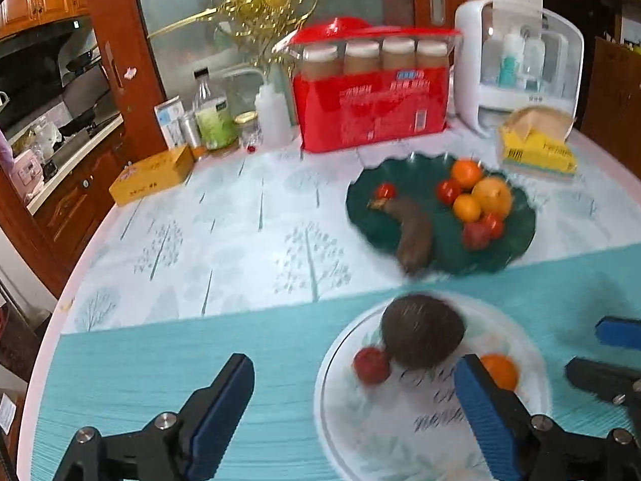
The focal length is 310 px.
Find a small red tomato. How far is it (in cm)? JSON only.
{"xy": [370, 364], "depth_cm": 23.3}
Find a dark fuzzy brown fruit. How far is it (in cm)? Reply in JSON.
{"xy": [421, 328], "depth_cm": 22.1}
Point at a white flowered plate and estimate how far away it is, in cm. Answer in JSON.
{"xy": [398, 439], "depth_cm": 21.3}
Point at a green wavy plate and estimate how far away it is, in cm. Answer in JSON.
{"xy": [415, 176], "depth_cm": 42.9}
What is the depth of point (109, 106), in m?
1.38
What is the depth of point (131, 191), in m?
0.51
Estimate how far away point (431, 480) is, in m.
0.19
